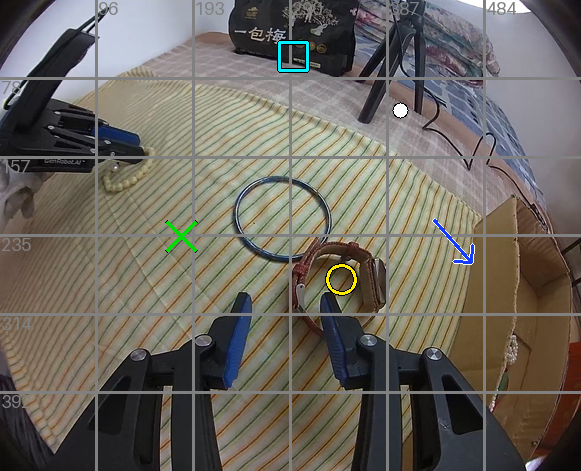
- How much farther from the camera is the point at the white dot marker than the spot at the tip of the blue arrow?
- 101 millimeters
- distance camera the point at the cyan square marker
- 276 millimeters
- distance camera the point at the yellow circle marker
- 139 millimeters
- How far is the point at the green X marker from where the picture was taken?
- 143 millimeters
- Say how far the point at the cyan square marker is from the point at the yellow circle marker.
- 356 millimeters
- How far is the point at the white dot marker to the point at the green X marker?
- 315 millimeters
